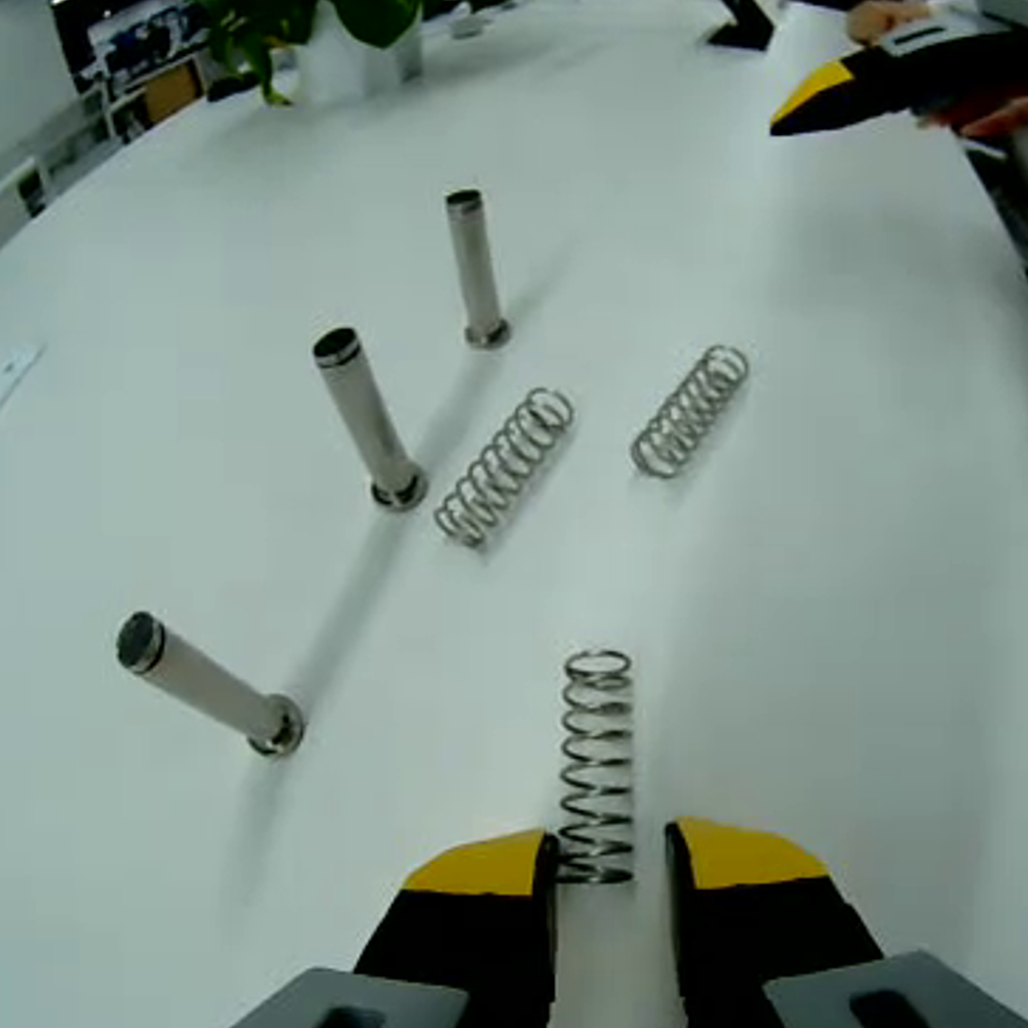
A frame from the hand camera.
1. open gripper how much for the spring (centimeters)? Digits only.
1.6
